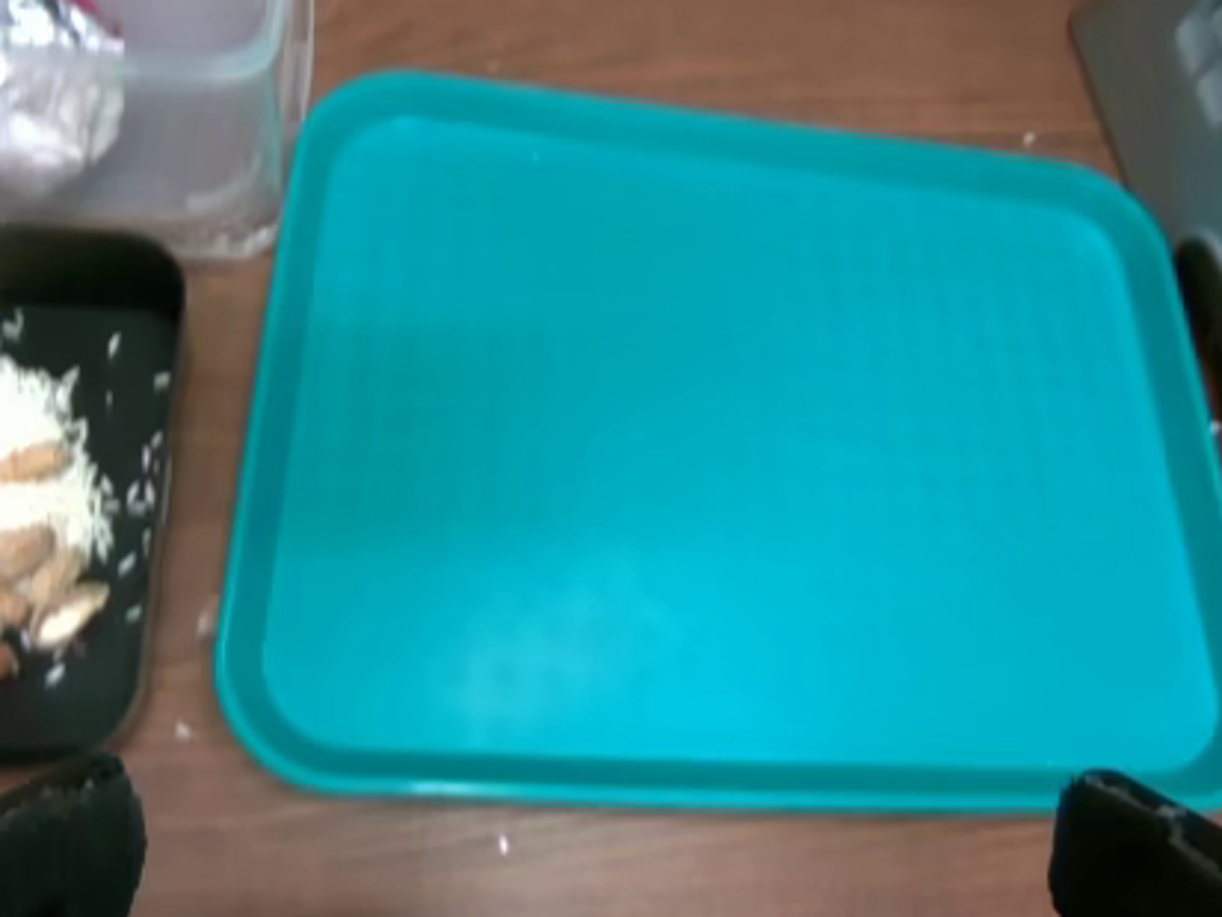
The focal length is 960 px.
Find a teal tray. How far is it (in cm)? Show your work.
Position in the image: (738, 528)
Opposite edges: (251, 427), (1217, 472)
Span in the image = √((1217 − 251)² + (472 − 427)²) = 967 px
Physical span ≈ 41.1 cm
Depth = focal length × physical span ÷ span in the image = 960 × 41.1 ÷ 967 = 40.8 cm
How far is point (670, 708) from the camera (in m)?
0.355
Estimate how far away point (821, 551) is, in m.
0.389
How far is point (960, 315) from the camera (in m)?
0.446
